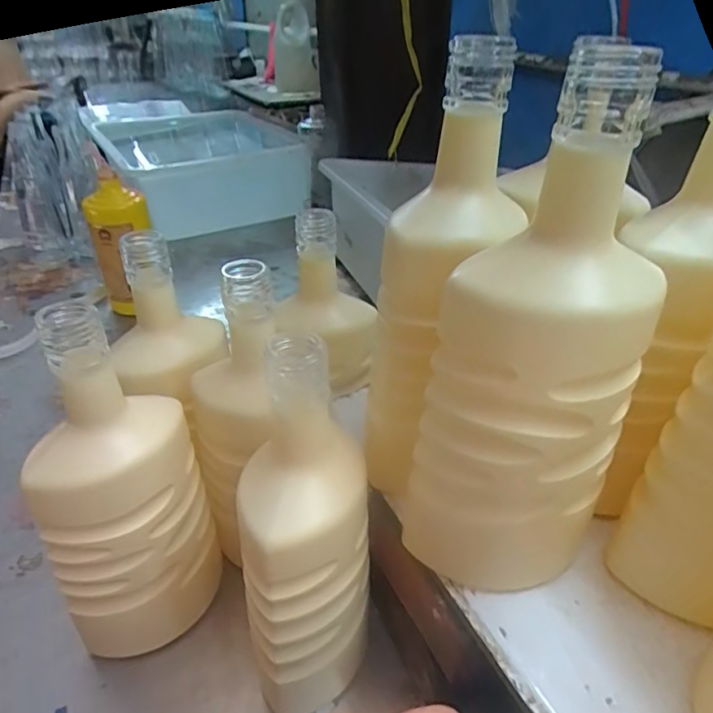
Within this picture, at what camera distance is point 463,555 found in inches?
11.43

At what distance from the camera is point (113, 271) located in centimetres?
70.9

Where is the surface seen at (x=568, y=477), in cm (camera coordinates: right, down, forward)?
(9.9, 5.7, 25.2)

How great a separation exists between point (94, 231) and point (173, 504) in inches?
17.58

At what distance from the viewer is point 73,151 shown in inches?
27.67

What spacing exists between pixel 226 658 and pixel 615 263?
365 mm

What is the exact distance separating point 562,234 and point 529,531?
14.4cm

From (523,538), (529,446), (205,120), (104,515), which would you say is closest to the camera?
(529,446)

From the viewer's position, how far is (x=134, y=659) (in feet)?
1.247

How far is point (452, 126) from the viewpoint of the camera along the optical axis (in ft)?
0.881

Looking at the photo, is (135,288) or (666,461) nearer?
(666,461)

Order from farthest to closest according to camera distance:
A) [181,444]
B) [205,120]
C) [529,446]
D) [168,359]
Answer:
[205,120], [168,359], [181,444], [529,446]

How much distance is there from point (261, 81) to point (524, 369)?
0.959 metres

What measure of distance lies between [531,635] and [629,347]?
15.6cm

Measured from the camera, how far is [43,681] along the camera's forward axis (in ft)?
1.198

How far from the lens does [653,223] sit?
27.7 cm

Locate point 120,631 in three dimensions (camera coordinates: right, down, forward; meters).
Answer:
(-0.160, 0.186, 0.364)

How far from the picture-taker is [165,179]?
788 mm

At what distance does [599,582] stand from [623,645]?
0.034 metres

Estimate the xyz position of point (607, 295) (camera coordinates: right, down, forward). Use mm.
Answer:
(102, -25, 218)

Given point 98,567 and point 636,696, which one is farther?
point 98,567

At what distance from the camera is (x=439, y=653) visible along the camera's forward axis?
307 mm

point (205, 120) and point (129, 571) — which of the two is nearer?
point (129, 571)
